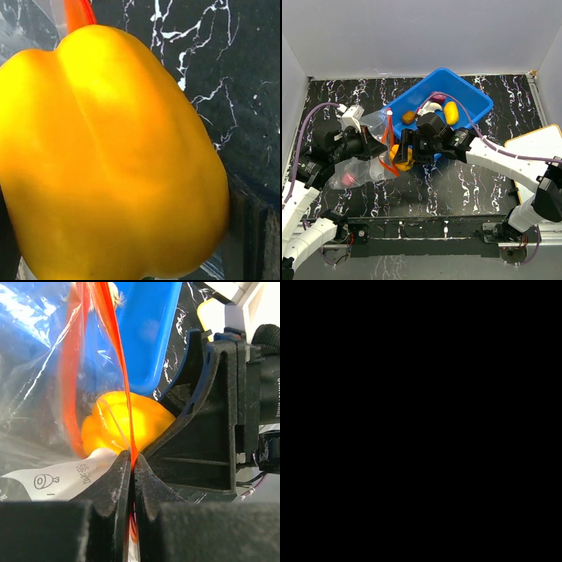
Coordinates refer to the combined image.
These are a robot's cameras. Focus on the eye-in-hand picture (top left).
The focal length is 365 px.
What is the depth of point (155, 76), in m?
0.109
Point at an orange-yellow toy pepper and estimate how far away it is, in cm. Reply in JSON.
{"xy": [107, 167], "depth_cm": 9.9}
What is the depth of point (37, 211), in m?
0.098
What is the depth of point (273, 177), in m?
0.301
